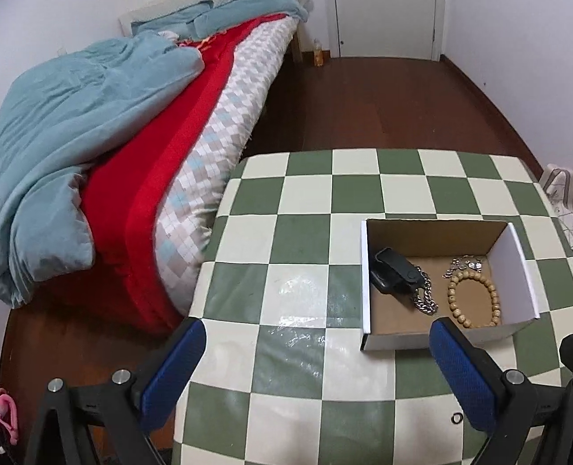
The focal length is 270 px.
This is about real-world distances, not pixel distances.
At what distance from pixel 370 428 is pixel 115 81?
931 mm

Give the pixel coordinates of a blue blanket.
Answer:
[78, 124]

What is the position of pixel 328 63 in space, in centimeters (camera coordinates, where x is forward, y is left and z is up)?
(184.3, -29.5, 133.9)

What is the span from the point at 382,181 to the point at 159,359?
39.0cm

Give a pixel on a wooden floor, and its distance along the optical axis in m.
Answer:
[381,106], 1.337 m

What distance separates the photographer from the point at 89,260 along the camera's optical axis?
1.186 ft

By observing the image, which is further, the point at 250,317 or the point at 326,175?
the point at 326,175

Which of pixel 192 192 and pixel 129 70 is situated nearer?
pixel 192 192

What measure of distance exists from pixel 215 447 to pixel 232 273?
21.9 cm

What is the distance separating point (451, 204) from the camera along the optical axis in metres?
0.348

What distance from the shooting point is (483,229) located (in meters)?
0.252

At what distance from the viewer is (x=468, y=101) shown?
4.283ft

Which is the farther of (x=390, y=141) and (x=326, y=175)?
(x=390, y=141)

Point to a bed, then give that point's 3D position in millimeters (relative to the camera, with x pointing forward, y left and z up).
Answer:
[206, 137], at (537, 172, 201)

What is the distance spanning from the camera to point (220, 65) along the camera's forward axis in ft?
2.461

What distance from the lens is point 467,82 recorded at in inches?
53.98

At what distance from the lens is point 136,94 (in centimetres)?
55.8

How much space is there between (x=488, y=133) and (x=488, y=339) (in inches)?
54.90

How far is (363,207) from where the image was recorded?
1.225ft

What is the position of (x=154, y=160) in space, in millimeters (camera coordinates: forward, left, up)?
(466, 253, 137)
